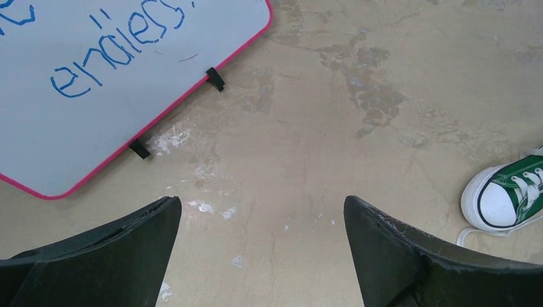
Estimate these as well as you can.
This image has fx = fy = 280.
Question: How far should I advance the hand so its fingertips are level with the shoe?
Answer: 139 mm

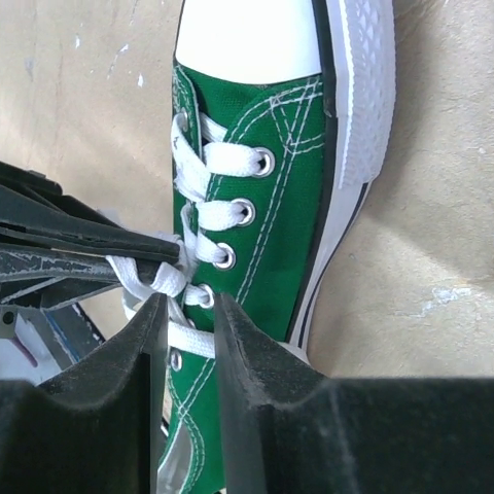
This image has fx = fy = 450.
Question: How far should I advance the hand so its fingertips are level with the shoe?
Answer: 45 mm

